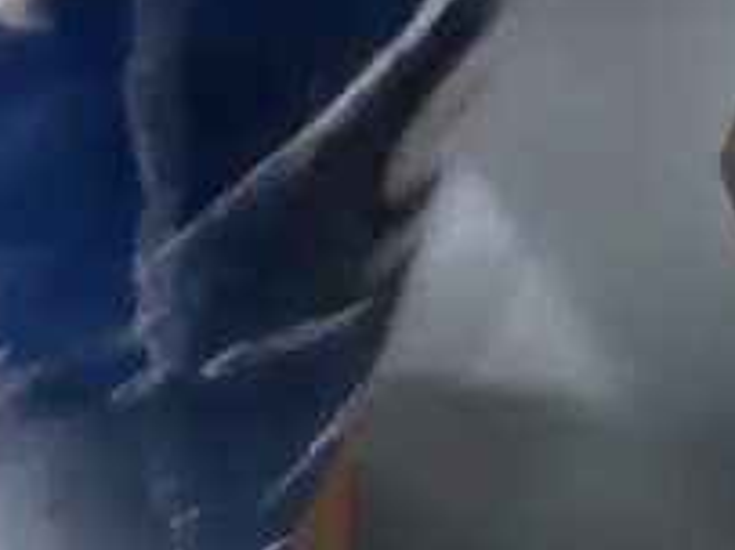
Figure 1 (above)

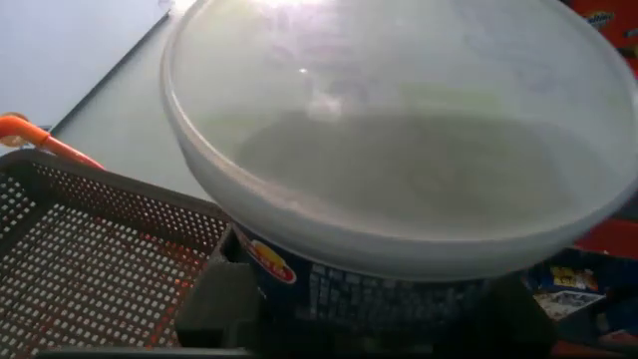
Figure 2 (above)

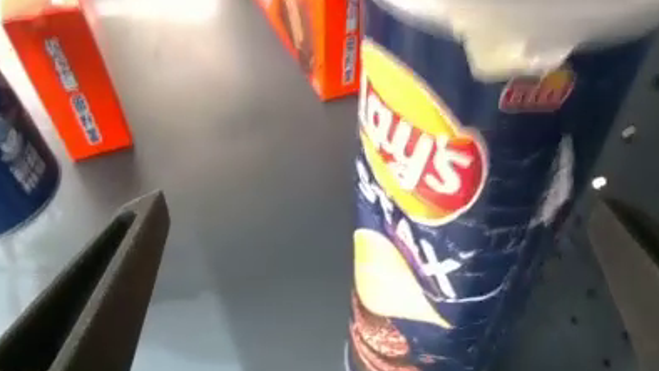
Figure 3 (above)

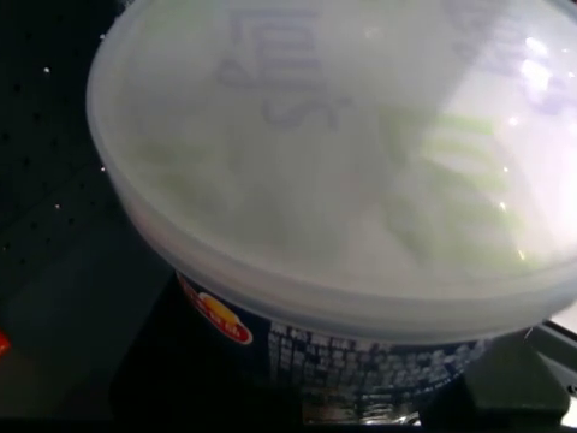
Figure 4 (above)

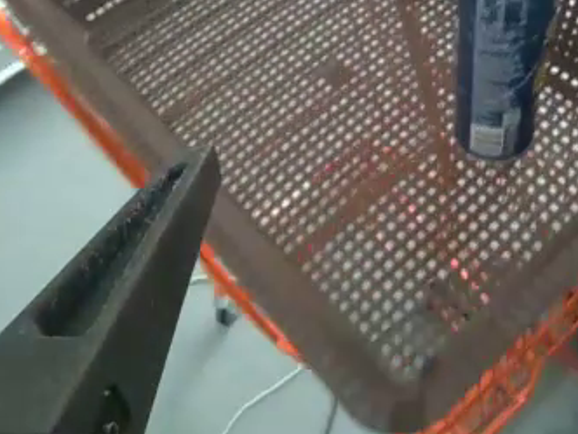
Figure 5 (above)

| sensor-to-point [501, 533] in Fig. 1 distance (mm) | 196 |
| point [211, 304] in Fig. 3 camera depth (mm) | 296 |
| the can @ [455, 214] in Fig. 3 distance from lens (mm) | 154 |
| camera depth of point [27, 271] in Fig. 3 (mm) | 309 |
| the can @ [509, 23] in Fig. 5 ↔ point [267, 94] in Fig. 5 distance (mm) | 238 |
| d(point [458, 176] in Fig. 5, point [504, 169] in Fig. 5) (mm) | 35 |
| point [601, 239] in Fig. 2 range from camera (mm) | 338 |
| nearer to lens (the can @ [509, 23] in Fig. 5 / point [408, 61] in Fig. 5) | can @ [509, 23] in Fig. 5 |
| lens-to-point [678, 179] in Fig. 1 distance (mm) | 237 |
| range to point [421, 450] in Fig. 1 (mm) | 202 |
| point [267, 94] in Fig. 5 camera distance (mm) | 490 |
